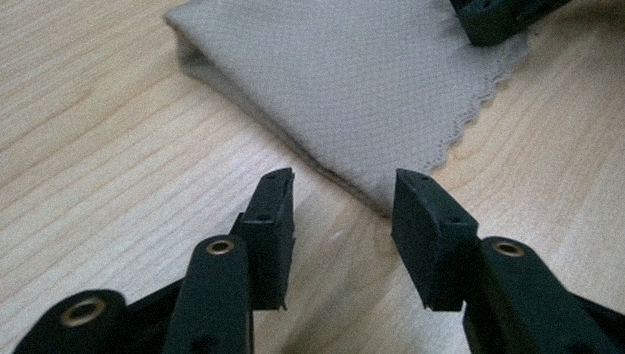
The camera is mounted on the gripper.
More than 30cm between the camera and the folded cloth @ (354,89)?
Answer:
No
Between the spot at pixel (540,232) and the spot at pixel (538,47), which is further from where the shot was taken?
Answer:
Probably the spot at pixel (538,47).
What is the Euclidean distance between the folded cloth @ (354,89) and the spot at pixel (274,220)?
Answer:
Approximately 8.5cm.
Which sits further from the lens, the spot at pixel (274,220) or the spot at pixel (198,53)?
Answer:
The spot at pixel (198,53) is deeper.
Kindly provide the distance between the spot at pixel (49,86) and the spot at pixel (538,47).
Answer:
Around 22.6cm.
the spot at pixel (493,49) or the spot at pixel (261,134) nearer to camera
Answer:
Going with the spot at pixel (261,134).
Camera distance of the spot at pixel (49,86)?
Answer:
About 13.2cm.
